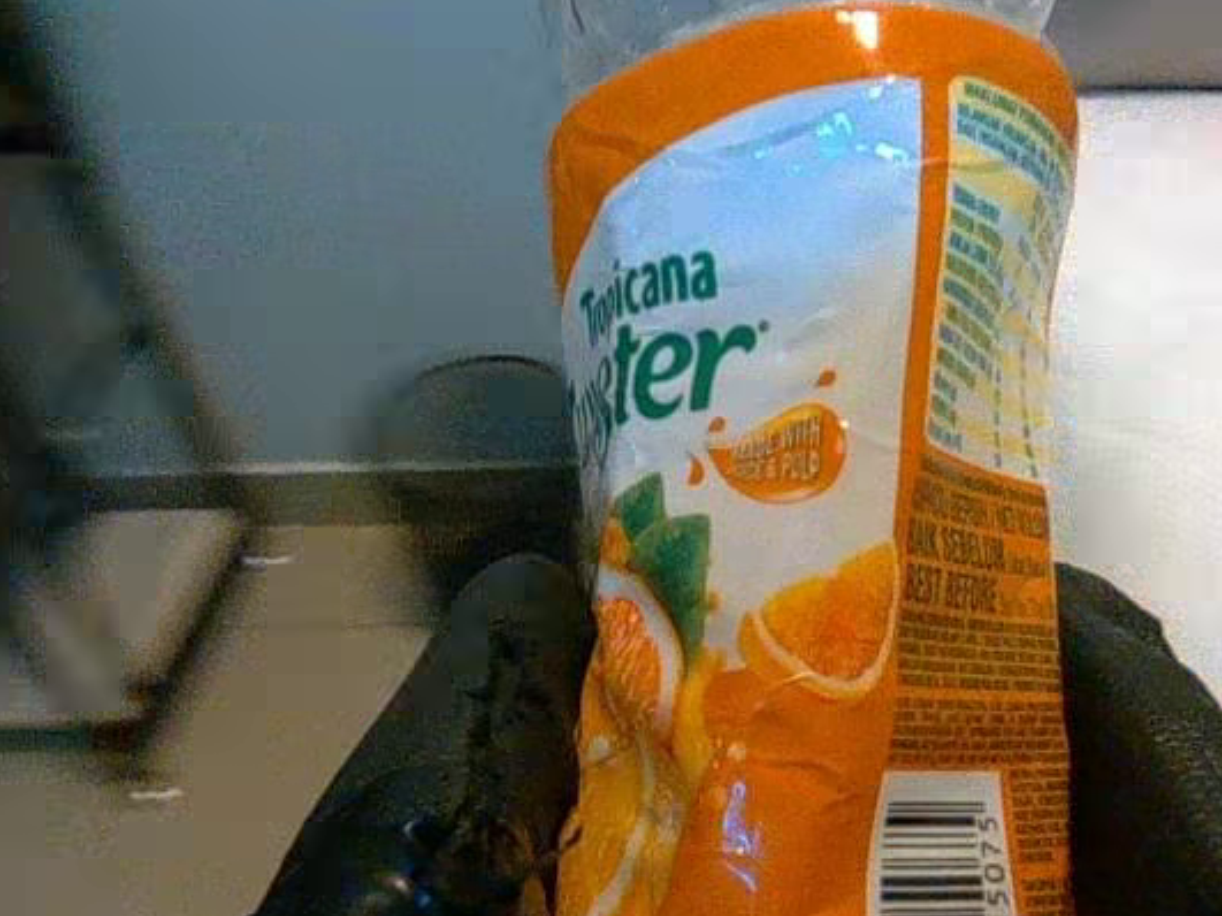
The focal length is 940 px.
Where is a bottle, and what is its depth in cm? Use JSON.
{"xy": [811, 551], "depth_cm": 6.7}
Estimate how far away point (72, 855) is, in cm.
90.5
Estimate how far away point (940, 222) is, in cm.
7.1
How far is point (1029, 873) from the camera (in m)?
0.069
